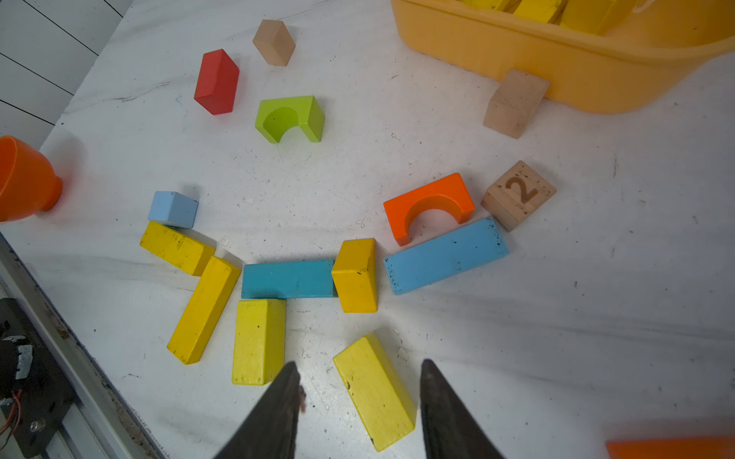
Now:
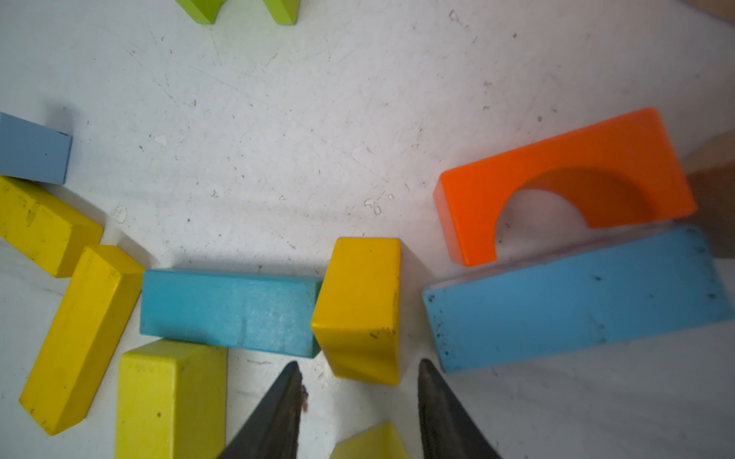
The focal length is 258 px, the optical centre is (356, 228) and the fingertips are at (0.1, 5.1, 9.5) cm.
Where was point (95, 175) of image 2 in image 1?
[211, 221]
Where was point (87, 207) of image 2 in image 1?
[205, 239]
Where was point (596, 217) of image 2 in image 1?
[459, 218]
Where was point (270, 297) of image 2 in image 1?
[310, 269]
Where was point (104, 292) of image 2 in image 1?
[221, 279]
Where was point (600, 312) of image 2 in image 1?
[457, 256]
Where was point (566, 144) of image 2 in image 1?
[429, 188]
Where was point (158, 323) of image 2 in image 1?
[251, 290]
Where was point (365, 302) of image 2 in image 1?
[355, 261]
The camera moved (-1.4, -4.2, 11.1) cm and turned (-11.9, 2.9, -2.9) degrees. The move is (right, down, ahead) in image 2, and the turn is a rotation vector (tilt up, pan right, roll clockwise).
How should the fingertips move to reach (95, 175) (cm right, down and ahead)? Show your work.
Match in image 1: (211, 221)
Lens distortion: small
Corrected for the turn = (211, 221) rotated by (11.9, -2.9, 2.9) degrees = (190, 157)
Parallax in x = 190 − 95 = 95 px
Pixels from centre = 190 − 356 = -166 px
Depth = (focal length × move right − pixels from centre × move ahead) / parallax = (258 × (-1.4) − (-166) × 11.1) / 95 = (-361.2 − (-1842.6)) / 95 = 1481.4 / 95 = 15.6 cm
Right of the camera ≈ -15.9 cm
Down from the camera ≈ -3.0 cm
Offset = (right, down, depth) − fingertips = (-15.9, -3.0, 15.6) − (0.1, 5.1, 9.5) = (-16.0, -8.1, 6.1) cm
Between the fingers? no
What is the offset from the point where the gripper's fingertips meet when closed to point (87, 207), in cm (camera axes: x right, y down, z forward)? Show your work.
Match in image 1: (205, 239)
Lens distortion: small
Corrected for the turn = (205, 239) rotated by (11.9, -2.9, 2.9) degrees = (185, 176)
Parallax in x = 185 − 87 = 98 px
Pixels from centre = 185 − 356 = -171 px
Depth = (focal length × move right − pixels from centre × move ahead) / parallax = (258 × (-1.4) − (-171) × 11.1) / 98 = (-361.2 − (-1898.1)) / 98 = 1536.9 / 98 = 15.7 cm
Right of the camera ≈ -16.5 cm
Down from the camera ≈ -1.2 cm
Offset = (right, down, depth) − fingertips = (-16.5, -1.2, 15.7) − (0.1, 5.1, 9.5) = (-16.6, -6.3, 6.2) cm
Between the fingers? no
